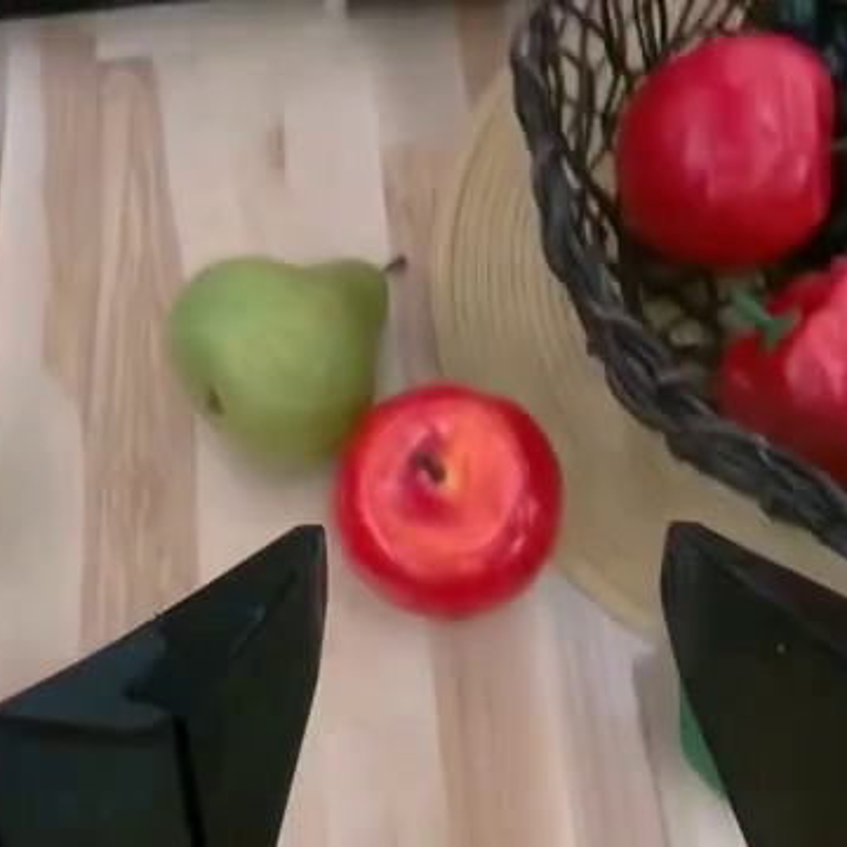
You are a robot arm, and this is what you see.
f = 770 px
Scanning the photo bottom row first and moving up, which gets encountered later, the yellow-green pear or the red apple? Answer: the yellow-green pear
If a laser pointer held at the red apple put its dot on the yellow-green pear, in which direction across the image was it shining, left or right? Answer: left
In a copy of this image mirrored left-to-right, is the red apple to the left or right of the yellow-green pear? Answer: left
